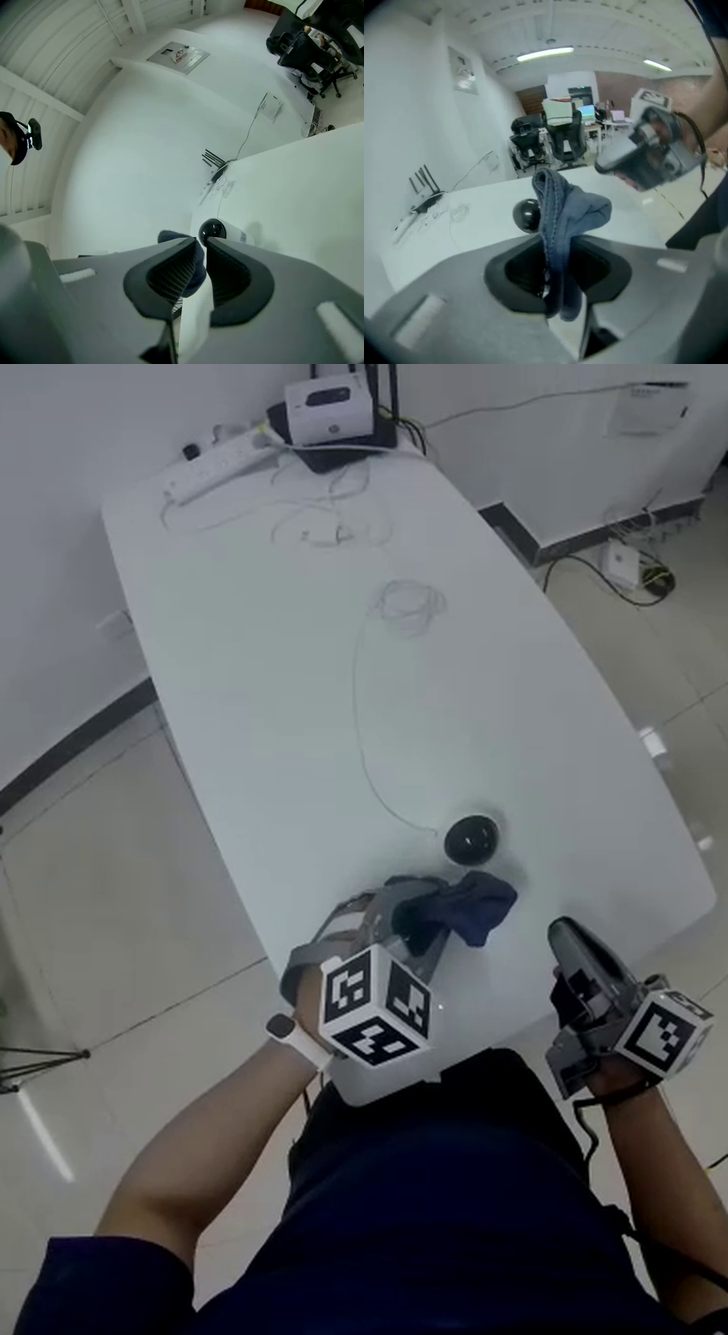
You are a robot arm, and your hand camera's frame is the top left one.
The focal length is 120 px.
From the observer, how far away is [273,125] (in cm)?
83.9

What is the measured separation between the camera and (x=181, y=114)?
3.710 ft

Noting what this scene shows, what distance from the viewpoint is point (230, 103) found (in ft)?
2.909

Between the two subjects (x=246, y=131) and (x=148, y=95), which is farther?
(x=148, y=95)

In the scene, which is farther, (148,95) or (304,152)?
(148,95)

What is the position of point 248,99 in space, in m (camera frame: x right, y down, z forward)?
(0.608, -0.807, 0.859)

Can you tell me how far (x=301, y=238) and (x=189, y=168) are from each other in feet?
3.532

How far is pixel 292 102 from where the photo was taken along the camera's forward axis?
78.0 centimetres

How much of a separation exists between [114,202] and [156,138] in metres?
0.867

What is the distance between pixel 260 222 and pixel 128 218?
133.1 centimetres

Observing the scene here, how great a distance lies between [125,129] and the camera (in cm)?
121.5

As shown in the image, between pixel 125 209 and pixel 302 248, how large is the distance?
56.13 inches

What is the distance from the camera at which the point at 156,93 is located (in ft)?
3.797

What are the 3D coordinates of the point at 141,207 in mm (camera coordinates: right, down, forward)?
(-433, 263, 1225)

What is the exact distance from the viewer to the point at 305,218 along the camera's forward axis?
112 mm

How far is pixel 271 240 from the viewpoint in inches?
6.21

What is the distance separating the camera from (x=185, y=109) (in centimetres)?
112.5

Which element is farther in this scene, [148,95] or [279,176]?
[148,95]

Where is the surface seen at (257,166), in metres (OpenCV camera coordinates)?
(0.282, -0.058, 0.377)

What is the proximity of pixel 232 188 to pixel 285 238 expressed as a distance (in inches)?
15.55

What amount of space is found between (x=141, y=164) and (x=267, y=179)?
45.49 inches
